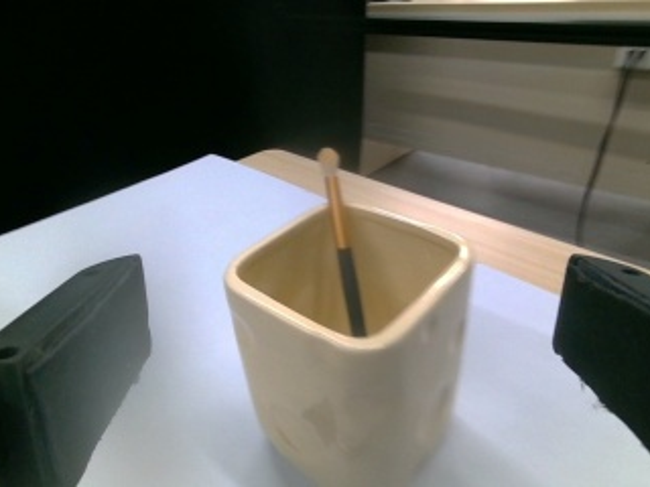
Depth to the point at [248, 136], please.
102.5 cm
Between the point at [632, 396] and the point at [307, 230], which is at greater depth?
The point at [307, 230]
How far back from the lens is the point at [378, 226]?
21.1 cm
Estimate the camera's range to the point at [356, 74].
127.1 cm
